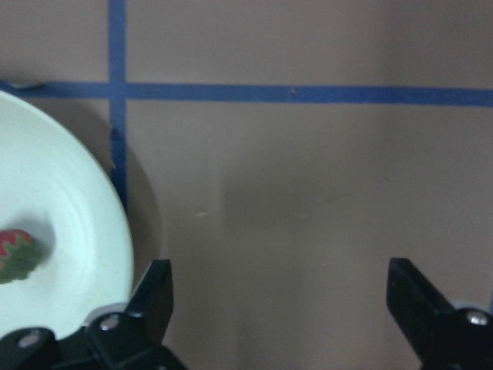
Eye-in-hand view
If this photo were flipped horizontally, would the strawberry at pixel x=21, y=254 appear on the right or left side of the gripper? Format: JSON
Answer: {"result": "right"}
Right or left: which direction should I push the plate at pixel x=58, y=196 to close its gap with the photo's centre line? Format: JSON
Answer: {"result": "right"}
